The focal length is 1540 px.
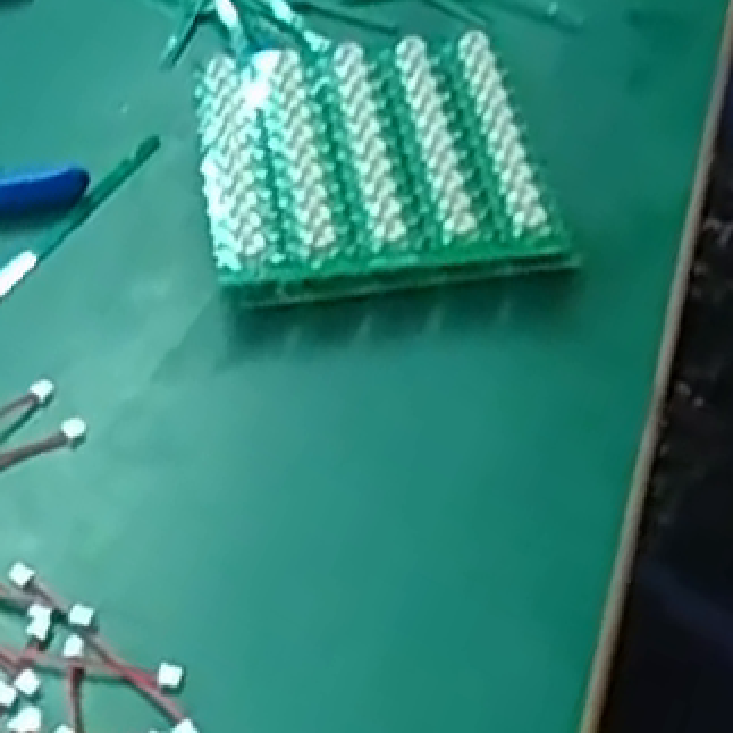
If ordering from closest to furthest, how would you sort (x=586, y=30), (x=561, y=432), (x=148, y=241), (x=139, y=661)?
(x=139, y=661)
(x=561, y=432)
(x=148, y=241)
(x=586, y=30)

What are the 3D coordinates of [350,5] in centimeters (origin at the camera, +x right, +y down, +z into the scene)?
(-0.5, -11.1, 47.1)

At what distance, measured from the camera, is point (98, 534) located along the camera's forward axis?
14.01 inches

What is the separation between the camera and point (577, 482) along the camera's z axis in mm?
367

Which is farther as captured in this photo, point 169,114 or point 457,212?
point 169,114

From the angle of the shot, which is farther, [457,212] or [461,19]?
[461,19]

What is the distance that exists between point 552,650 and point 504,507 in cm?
3.8

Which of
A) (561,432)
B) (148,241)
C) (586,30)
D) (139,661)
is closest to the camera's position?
(139,661)

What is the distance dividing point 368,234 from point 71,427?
8.9cm

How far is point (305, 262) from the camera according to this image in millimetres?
387

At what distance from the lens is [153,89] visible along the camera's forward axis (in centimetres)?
44.8

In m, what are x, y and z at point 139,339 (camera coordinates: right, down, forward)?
(-0.058, -0.007, 0.389)

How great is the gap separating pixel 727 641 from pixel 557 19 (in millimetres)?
407

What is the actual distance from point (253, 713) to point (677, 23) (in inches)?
9.80

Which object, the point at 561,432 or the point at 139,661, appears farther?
the point at 561,432

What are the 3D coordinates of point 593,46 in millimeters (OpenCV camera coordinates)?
(67, -95, 458)

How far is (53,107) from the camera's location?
45.5 centimetres

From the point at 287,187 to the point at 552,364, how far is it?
82 millimetres

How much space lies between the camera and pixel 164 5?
471mm

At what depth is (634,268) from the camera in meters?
0.399

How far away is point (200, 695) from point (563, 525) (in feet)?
0.302

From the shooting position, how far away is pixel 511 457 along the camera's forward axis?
37.2 centimetres

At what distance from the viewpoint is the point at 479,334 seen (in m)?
0.391
